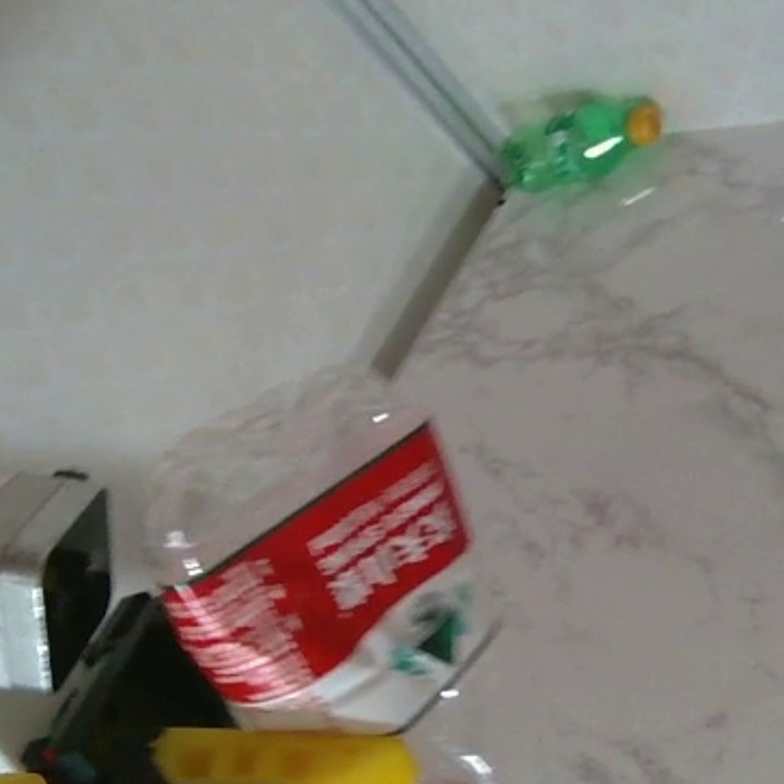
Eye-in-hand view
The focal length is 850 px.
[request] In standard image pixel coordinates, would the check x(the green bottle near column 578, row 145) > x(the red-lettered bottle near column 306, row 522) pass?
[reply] yes
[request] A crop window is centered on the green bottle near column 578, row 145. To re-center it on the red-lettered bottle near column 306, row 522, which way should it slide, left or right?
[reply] left
